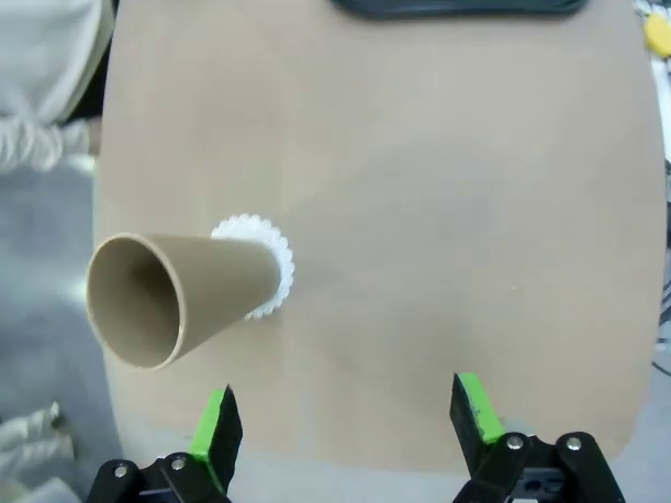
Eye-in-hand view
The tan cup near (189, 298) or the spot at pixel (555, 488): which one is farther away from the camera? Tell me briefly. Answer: The tan cup near (189, 298), I'd say.
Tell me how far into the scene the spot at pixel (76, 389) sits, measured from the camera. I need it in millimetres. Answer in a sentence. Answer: Its depth is about 1771 mm.
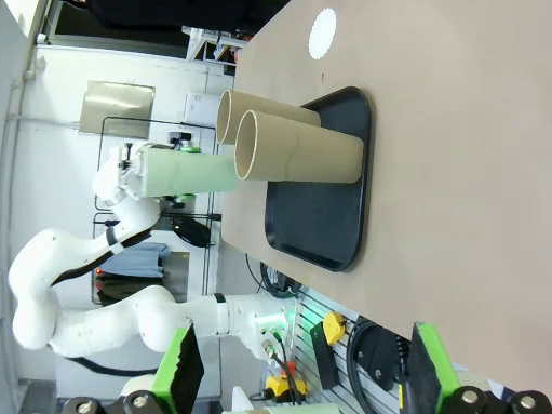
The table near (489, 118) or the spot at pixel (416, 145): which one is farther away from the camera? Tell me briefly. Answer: The spot at pixel (416, 145), I'd say.
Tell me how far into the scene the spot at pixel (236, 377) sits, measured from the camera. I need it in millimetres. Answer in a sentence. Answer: Its depth is about 4174 mm.
